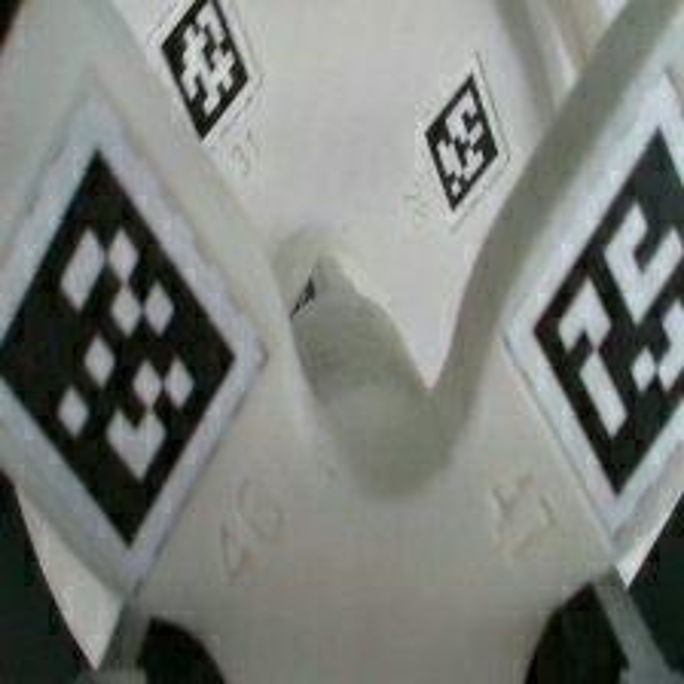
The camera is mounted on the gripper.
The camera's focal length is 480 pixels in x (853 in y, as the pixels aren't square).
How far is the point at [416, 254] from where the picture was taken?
Approx. 17.8 centimeters

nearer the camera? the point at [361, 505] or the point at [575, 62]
The point at [361, 505]

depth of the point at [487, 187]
Approx. 17.7 centimeters

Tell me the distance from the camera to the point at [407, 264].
Approx. 17.8 centimeters

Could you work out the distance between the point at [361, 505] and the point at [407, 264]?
Approx. 12.4 centimeters

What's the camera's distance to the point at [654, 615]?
Approx. 21.8 centimeters

